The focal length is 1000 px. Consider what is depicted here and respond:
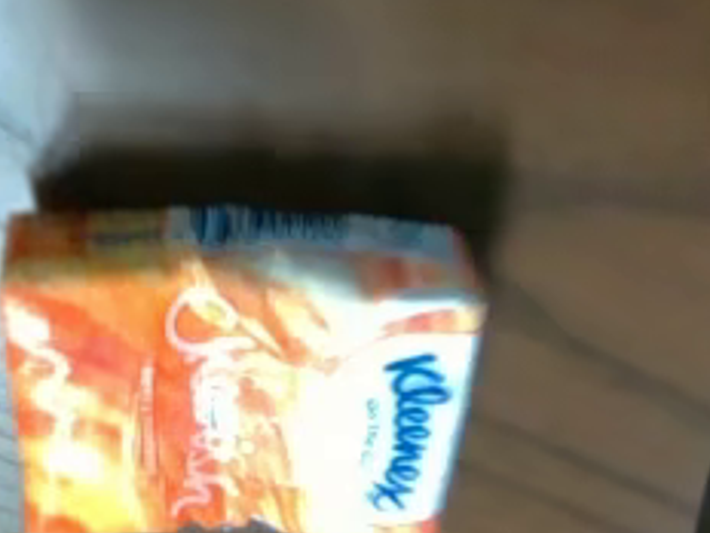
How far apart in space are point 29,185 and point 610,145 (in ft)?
0.32

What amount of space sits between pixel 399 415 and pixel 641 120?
6.3 centimetres

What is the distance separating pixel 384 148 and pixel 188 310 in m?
0.04

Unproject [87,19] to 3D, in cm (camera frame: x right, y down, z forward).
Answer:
(-4.3, -4.0, 15.3)

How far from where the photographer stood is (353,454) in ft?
0.53

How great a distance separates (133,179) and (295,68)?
0.112 ft

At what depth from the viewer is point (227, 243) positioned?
15.4 cm

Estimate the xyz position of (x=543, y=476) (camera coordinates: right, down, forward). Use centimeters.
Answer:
(3.6, 4.1, 21.1)

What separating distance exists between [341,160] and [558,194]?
0.123 ft

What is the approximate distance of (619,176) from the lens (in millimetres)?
177

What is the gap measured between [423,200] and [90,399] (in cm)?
6.6

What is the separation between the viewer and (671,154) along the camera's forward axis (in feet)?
0.58

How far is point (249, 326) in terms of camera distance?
153 millimetres

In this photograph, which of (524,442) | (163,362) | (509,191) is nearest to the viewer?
(163,362)

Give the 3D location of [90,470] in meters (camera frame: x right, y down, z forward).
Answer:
(-0.044, 0.034, 0.163)

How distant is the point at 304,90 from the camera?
0.16 meters

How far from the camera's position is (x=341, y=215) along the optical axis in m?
0.17

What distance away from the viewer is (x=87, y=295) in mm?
150

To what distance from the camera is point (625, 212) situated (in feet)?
0.59

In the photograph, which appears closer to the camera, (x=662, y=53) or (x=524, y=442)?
(x=662, y=53)

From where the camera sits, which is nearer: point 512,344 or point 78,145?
point 78,145

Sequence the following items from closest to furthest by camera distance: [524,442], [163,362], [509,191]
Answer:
[163,362] → [509,191] → [524,442]
